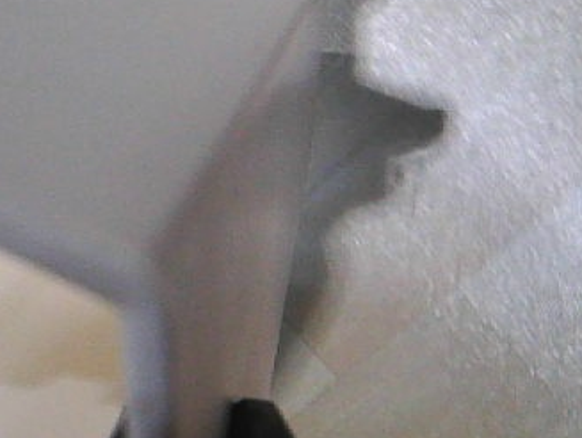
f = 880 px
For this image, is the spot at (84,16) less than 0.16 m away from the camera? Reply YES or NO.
YES

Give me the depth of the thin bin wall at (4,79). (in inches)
It's 3.3 in away.

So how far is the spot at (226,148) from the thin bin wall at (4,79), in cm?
It comes to 2.2 cm.

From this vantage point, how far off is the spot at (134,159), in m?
Roughly 0.075 m from the viewpoint.

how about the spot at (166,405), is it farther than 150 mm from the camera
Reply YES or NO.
NO

